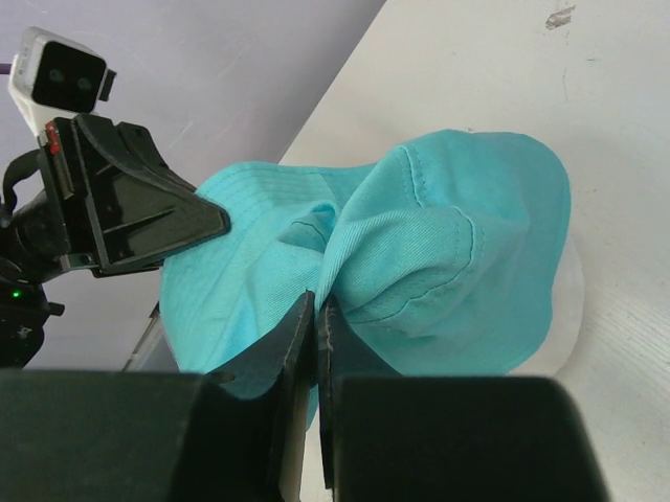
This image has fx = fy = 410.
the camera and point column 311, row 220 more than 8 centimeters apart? Yes
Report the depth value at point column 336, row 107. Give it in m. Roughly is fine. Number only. 0.64
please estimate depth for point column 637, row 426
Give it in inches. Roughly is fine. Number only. 14
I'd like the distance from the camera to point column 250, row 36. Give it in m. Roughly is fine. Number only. 0.59
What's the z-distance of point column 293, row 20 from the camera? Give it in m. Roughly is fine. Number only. 0.61
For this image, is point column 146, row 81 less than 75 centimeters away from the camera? Yes
